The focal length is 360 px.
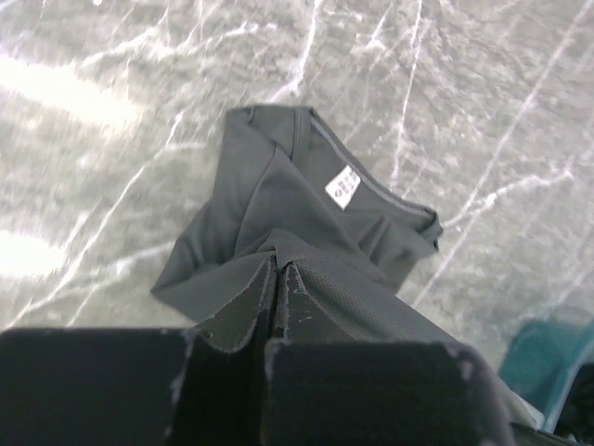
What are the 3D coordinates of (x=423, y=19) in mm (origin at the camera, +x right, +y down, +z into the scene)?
(118, -189, 331)

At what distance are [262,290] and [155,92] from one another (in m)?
0.20

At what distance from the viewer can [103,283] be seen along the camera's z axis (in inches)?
10.34

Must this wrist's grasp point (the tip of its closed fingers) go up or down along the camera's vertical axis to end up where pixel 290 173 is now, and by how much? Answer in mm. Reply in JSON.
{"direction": "up", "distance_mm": 60}

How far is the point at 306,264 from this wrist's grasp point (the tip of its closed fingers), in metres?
0.02

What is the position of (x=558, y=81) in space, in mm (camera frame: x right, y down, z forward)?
(306, -168, 419)

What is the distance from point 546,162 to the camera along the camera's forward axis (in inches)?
17.19

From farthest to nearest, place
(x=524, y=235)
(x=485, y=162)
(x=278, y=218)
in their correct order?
(x=524, y=235)
(x=485, y=162)
(x=278, y=218)

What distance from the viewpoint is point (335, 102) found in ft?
1.02

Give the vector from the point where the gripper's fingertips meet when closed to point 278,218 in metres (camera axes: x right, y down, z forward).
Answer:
(-0.008, -0.023, 0.150)

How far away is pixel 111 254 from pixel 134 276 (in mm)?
23

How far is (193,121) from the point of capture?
0.877ft

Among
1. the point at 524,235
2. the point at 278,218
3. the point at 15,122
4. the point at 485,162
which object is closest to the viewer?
the point at 15,122

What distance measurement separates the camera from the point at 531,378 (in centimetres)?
43.5

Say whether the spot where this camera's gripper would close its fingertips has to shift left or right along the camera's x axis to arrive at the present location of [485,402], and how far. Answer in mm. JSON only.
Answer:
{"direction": "right", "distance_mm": 22}

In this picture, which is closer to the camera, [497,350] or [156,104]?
[156,104]

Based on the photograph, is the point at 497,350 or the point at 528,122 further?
the point at 497,350

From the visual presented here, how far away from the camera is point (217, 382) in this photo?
0.05 m

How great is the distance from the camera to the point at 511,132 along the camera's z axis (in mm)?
403

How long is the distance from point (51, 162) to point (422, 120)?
0.31m

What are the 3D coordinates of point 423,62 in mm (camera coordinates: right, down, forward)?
(120, -153, 339)

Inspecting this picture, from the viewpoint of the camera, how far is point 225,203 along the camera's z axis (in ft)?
0.93

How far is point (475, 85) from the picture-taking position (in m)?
0.37

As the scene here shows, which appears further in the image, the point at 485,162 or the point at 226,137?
the point at 485,162

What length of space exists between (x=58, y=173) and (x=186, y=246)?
98 millimetres

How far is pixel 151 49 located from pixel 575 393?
2.091 ft

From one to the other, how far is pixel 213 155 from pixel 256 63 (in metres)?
0.08
